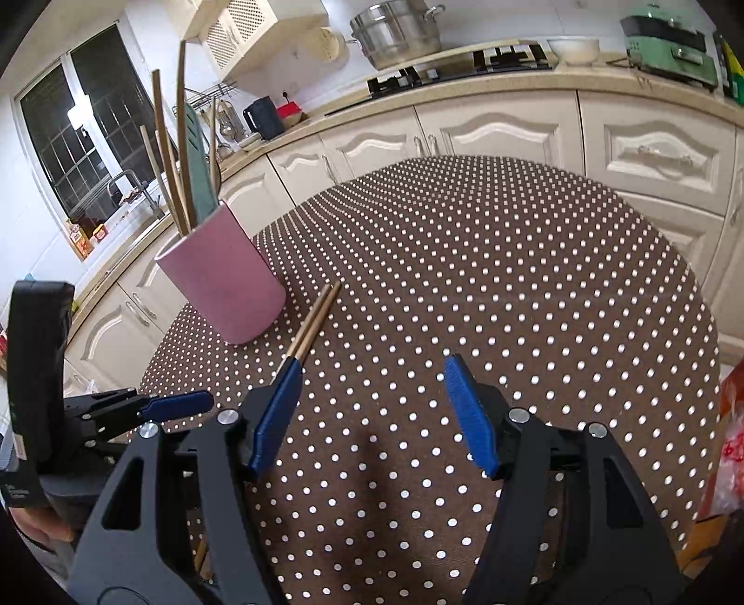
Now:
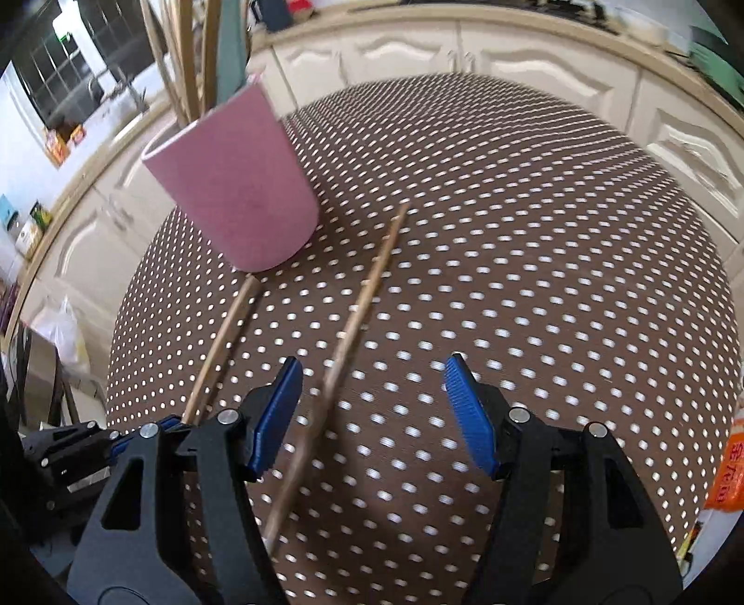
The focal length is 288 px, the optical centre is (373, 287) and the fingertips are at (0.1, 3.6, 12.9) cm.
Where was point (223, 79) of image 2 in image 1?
[199, 207]
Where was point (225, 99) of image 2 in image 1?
[203, 220]
